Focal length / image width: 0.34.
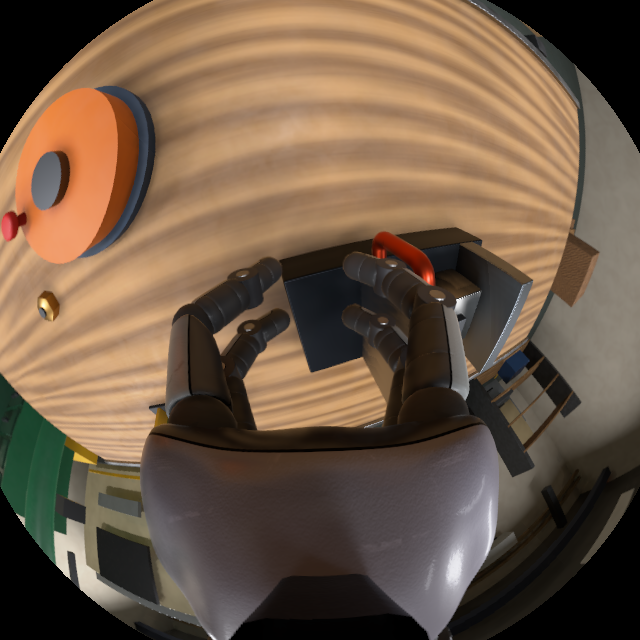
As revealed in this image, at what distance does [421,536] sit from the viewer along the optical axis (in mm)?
17

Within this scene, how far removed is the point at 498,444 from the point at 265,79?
3742 mm

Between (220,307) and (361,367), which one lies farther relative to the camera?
(361,367)

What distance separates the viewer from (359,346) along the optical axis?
25.2 centimetres

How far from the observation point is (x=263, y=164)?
15.3cm

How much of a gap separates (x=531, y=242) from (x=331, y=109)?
48.9 centimetres

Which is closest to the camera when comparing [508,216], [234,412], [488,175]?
[234,412]

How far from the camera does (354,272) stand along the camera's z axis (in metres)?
0.115

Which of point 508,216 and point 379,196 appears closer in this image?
point 379,196

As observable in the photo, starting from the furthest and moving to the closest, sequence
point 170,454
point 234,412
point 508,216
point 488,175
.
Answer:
point 508,216 → point 488,175 → point 234,412 → point 170,454

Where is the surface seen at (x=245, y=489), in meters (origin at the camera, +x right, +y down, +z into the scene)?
(-0.011, 0.025, 0.024)

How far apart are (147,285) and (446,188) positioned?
367 millimetres

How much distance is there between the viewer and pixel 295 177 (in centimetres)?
16.7

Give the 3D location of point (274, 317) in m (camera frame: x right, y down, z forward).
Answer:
(-0.029, -0.002, 0.135)

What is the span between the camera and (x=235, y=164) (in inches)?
5.73

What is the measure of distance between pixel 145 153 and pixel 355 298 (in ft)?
0.786

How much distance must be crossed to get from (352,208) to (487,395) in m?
3.283

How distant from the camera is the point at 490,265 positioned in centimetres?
16.2

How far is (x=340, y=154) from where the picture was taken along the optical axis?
16.1 cm

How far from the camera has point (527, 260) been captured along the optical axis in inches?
12.90

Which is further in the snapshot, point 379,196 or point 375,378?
point 375,378

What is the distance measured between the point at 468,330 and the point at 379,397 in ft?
0.974

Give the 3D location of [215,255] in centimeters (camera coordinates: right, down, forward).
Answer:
(-10.4, -6.4, 19.2)
